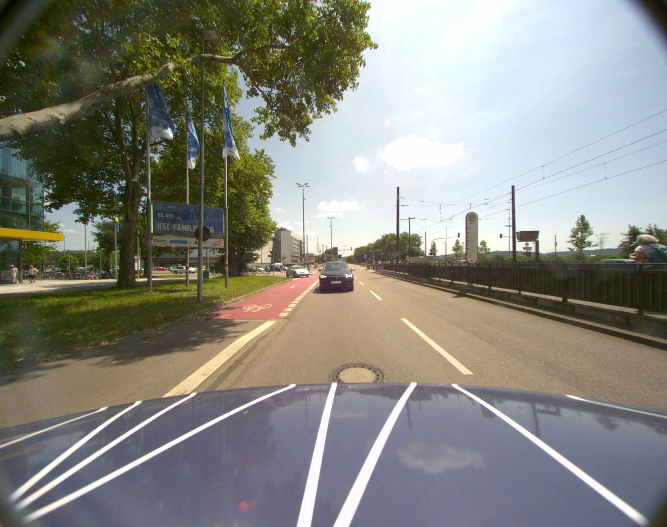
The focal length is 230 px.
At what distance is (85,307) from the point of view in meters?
7.65

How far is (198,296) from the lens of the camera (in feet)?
33.7

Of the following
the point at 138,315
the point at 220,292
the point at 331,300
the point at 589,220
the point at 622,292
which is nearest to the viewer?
the point at 622,292

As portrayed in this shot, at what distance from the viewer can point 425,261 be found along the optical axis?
599 inches

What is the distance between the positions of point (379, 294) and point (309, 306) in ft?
14.6

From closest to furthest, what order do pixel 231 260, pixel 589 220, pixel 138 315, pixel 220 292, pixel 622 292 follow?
pixel 622 292 → pixel 138 315 → pixel 220 292 → pixel 231 260 → pixel 589 220

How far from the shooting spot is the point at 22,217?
33630 mm

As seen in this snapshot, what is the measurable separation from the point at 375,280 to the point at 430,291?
7590 mm

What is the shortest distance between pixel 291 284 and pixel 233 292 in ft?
22.1

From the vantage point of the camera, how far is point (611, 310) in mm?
4813

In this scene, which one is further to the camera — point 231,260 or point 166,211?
point 231,260

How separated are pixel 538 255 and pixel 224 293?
25849 millimetres

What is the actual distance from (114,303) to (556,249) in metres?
28.9

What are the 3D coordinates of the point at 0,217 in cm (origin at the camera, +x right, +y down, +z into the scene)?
(-4165, -609, 2919)

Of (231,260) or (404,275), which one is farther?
(231,260)

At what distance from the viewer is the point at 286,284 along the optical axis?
18.3 m

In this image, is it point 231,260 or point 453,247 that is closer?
point 231,260

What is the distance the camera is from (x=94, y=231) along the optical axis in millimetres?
37060

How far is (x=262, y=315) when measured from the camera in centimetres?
776

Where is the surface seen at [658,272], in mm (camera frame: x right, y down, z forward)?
(6314, 134, 4573)

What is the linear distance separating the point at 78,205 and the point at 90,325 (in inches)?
719

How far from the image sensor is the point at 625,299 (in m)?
4.53

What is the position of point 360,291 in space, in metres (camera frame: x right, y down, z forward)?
(1.44, 1.45, 13.36)
